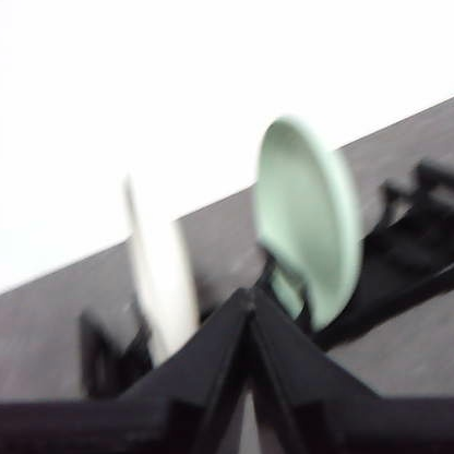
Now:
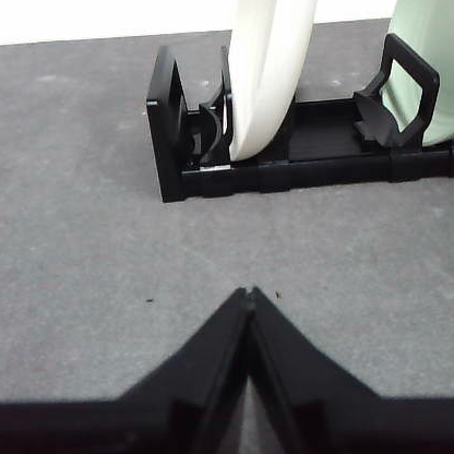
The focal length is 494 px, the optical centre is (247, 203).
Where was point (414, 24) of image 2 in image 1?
[276, 221]
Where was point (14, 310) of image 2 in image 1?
out of view
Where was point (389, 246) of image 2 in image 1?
hidden
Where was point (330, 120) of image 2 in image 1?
hidden
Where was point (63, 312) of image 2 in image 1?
out of view
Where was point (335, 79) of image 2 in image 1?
[236, 263]
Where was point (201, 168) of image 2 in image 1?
hidden
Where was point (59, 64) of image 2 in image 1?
out of view
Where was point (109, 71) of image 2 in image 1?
[39, 321]
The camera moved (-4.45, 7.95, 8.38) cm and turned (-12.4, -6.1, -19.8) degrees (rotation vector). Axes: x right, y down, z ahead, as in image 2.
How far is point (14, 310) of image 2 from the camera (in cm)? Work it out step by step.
In image 1: out of view, so can't triangulate
Estimated depth: about 28.1 cm
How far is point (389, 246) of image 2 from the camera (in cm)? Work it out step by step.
In image 1: hidden, so can't triangulate
Estimated depth: about 31.0 cm
